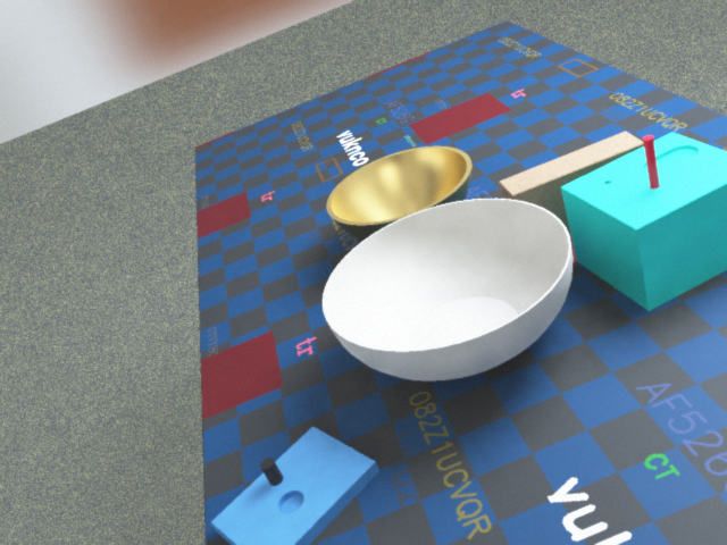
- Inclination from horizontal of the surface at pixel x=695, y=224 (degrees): 90
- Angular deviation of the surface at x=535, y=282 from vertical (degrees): 52
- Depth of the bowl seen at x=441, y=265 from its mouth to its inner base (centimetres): 6
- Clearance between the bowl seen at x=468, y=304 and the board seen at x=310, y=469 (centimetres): 5
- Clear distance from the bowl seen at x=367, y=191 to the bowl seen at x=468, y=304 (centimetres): 2
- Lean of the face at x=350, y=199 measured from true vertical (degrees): 25
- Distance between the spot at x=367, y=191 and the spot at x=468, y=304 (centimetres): 20
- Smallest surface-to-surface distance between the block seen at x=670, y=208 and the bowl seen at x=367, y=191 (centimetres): 10
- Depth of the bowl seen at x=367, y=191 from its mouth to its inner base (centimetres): 5
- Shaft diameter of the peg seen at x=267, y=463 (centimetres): 1
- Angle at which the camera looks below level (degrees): 30
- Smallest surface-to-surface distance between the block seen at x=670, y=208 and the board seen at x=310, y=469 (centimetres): 21
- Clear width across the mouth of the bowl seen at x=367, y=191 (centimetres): 13
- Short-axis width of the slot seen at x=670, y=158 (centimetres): 2
